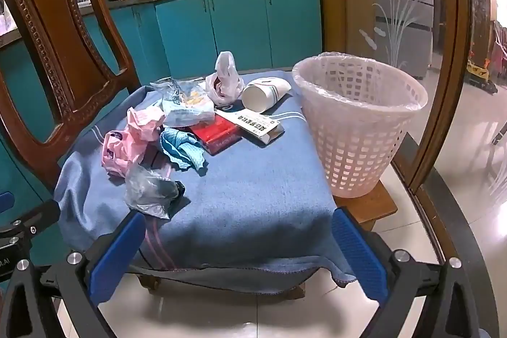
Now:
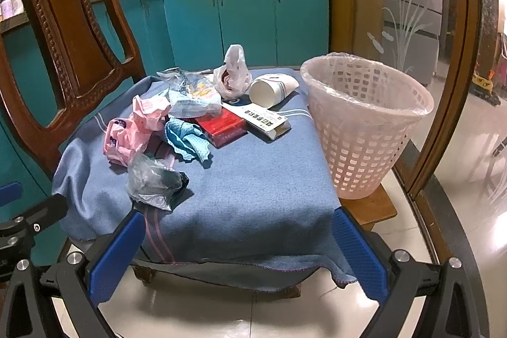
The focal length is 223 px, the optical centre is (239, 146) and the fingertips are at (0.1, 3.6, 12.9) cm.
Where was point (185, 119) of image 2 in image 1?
[179, 128]
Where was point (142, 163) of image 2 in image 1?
[139, 174]
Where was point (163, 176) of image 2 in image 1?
[159, 186]
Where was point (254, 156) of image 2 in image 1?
[248, 161]
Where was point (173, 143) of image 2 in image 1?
[168, 152]
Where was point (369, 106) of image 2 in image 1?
[362, 105]
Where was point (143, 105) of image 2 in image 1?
[137, 117]
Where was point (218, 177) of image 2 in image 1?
[213, 184]
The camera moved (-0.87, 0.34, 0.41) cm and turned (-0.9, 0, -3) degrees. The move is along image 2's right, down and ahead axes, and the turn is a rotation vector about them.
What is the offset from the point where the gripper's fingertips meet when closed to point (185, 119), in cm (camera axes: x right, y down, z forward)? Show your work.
Same point in image 1: (179, 128)
Lens distortion: small
Without the rotation = (179, 128) rotated by (0.9, 0, 3) degrees = (180, 121)
Parallax in x = 180 − 185 = -5 px, too small to triangulate
Depth by eye ≈ 33.5 cm
Right of the camera ≈ -8.4 cm
Down from the camera ≈ -4.2 cm
From the fingertips = (right, down, depth) − fingertips = (-8.4, -4.2, 33.5) − (0.1, 3.6, 12.9) = (-8.5, -7.8, 20.6) cm
If I closed now, would that point be between the fingertips? no
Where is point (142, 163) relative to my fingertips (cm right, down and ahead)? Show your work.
Same point in image 1: (139, 174)
Lens distortion: small
Without the rotation = (139, 174) rotated by (0.9, 0, 3) degrees = (138, 165)
Parallax in x = 138 − 142 = -4 px, too small to triangulate
Depth by eye ≈ 23.3 cm
Right of the camera ≈ -10.9 cm
Down from the camera ≈ 1.9 cm
From the fingertips = (right, down, depth) − fingertips = (-10.9, 1.9, 23.3) − (0.1, 3.6, 12.9) = (-11.0, -1.7, 10.4) cm
If I closed now, would that point be between the fingertips? no
